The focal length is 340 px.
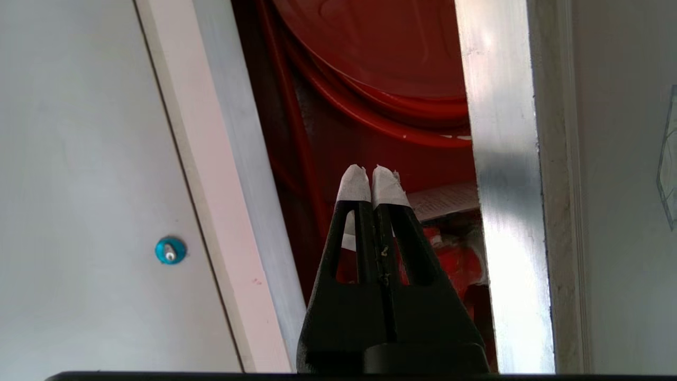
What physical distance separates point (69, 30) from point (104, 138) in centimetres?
16.2

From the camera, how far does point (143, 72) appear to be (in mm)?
526

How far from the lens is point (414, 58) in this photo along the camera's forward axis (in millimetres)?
397

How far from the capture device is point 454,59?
39.8 centimetres

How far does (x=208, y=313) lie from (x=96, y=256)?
0.202m

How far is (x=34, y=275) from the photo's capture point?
20.99 inches

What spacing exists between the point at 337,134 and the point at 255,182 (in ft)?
0.649

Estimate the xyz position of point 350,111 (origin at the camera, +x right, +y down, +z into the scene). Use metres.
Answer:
(0.014, -0.104, 0.450)

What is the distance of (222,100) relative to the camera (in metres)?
0.348

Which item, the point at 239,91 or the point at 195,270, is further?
the point at 195,270

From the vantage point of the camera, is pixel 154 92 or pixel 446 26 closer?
pixel 446 26

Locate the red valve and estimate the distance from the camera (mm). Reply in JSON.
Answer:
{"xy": [465, 265], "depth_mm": 493}

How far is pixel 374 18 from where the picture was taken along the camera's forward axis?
15.13 inches

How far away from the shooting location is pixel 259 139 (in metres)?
0.360

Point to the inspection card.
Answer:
(447, 200)

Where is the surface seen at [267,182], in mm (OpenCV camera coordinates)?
(-78, -9, 370)

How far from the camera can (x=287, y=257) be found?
0.392 metres

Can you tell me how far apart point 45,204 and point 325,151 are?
1.448 ft
